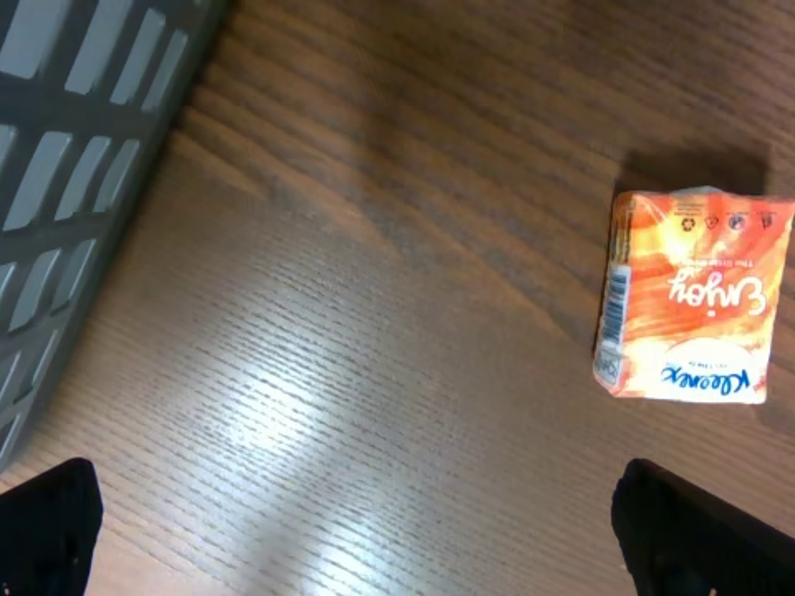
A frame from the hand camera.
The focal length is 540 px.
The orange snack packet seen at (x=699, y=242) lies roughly 6.2 inches from the fingertips.
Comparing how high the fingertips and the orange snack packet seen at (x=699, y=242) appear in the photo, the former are lower.
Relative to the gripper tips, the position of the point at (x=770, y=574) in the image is lower.
